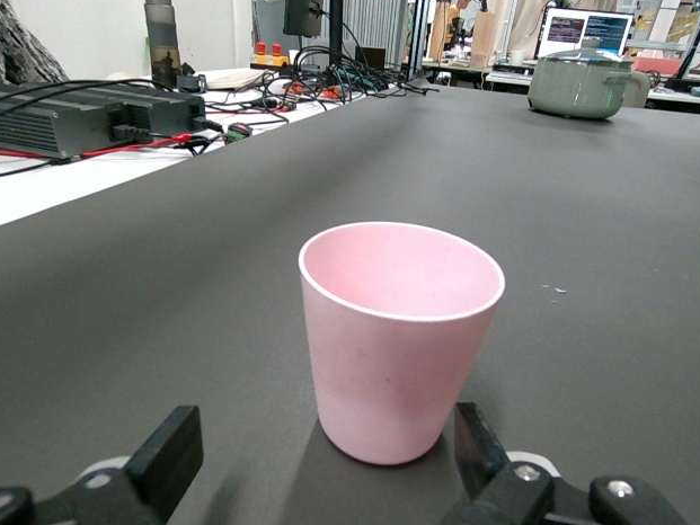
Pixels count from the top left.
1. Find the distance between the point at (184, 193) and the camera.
Approx. 0.450 m.
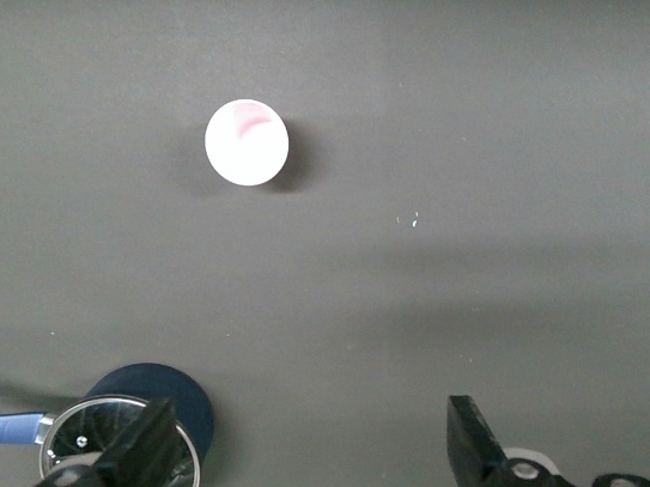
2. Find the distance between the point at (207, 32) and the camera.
Approx. 0.484 m.
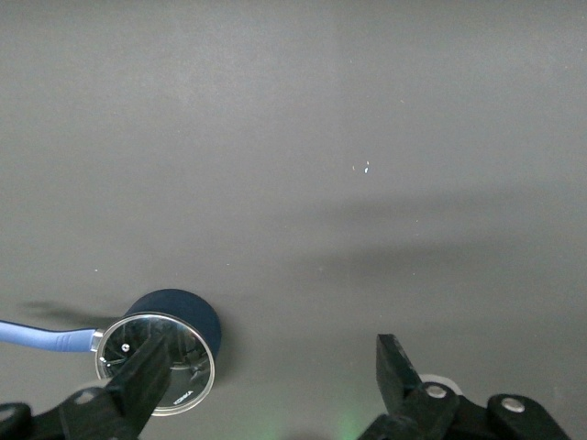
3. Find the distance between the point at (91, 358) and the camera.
Approx. 0.605 m.
